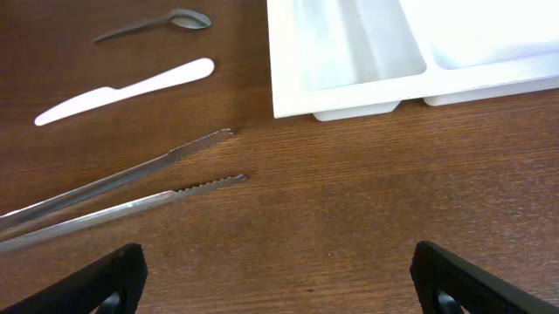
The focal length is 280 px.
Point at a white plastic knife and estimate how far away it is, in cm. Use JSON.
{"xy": [193, 71], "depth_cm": 25.6}
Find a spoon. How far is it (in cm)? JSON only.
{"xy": [190, 20], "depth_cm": 28.8}
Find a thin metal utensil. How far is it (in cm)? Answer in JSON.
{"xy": [168, 196], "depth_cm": 20.3}
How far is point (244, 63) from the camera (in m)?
0.253
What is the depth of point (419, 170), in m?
0.183
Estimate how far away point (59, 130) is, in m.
0.254
